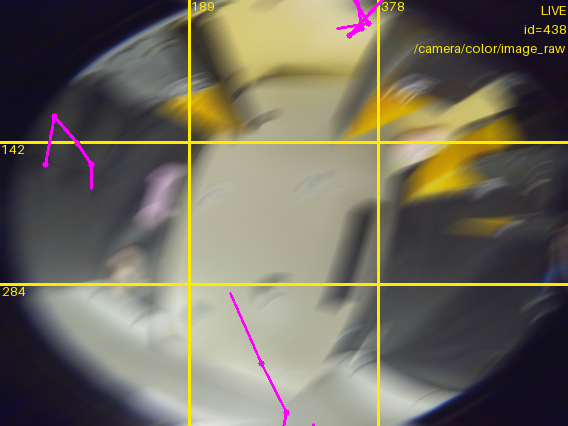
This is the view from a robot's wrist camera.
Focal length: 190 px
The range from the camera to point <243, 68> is 41.6 cm.
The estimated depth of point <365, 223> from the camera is 21.0 cm.
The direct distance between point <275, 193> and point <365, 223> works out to 12.5 cm.
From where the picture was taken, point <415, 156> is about 47.2 cm away.
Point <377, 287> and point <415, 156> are 64.5 cm apart.
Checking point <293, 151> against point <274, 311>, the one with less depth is point <274, 311>.
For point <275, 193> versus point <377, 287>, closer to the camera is point <275, 193>.
